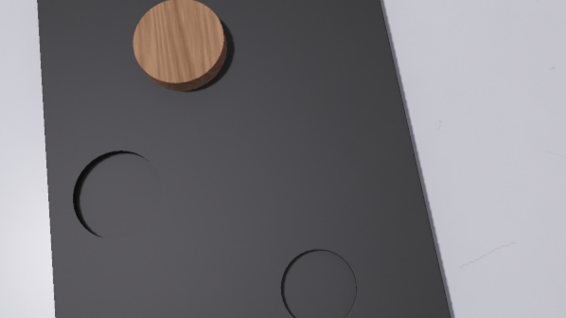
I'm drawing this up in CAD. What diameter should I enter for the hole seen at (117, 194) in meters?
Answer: 0.035 meters
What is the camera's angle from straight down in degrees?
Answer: 13°
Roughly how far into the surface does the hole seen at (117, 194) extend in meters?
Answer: 0.005 meters
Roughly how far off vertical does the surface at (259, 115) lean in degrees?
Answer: 90°
